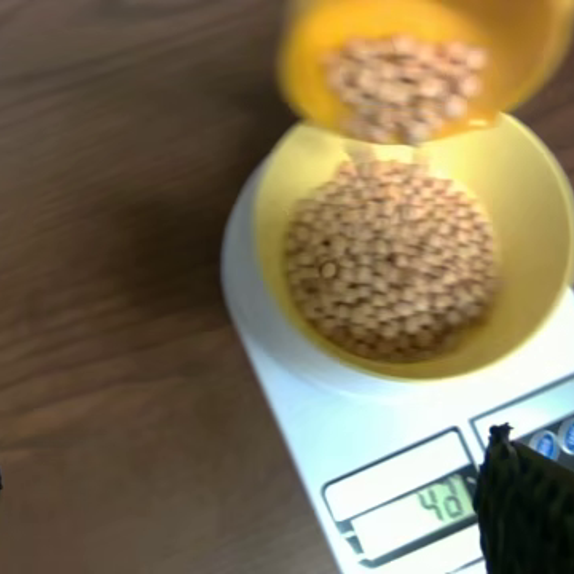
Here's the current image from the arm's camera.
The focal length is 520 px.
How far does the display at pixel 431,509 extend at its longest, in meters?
0.053m.

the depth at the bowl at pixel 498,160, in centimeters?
21.4cm.

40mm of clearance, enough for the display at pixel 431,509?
Yes.

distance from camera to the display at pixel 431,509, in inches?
9.0in.

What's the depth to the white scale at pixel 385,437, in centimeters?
23.3cm.

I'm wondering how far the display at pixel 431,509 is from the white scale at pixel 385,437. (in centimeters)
3.6cm.

